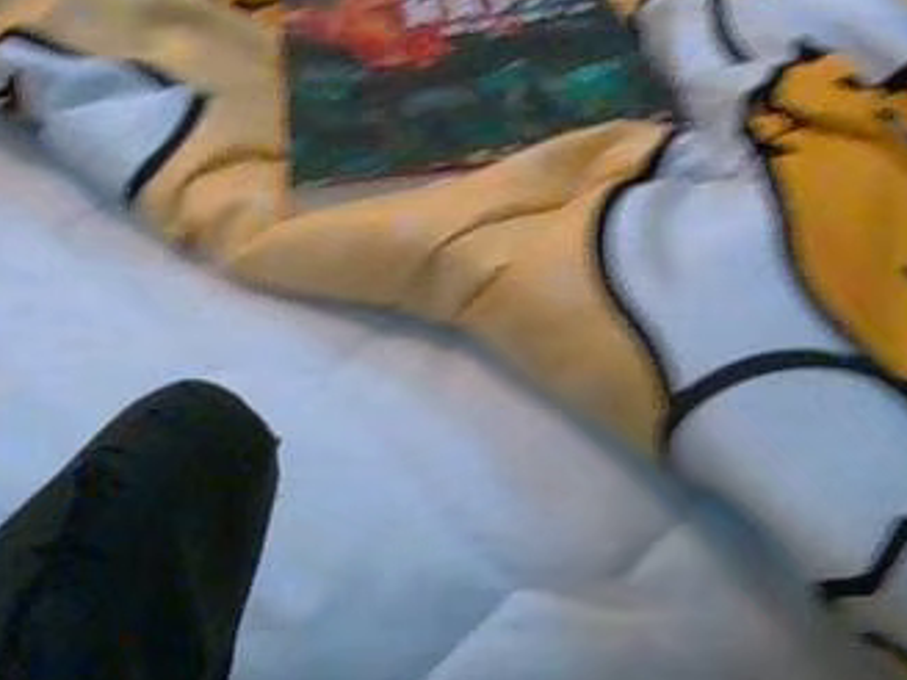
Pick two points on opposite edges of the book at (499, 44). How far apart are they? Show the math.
Physical size: about 13.5 cm
Edge pixels: (285, 86), (619, 21)
Apparent size = sqrt((619 - 285)^2 + (86 - 21)^2) = 340 px
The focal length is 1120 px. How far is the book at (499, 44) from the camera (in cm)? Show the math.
Distance = focal length * physical size / apparent size = 1120 * 13.5 / 340 = 44.5 cm
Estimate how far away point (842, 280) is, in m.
0.317
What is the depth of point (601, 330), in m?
0.311
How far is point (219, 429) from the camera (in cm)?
9.5
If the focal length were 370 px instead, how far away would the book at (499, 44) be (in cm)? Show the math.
Distance = focal length * physical size / apparent size = 370 * 13.5 / 340 = 14.7 cm
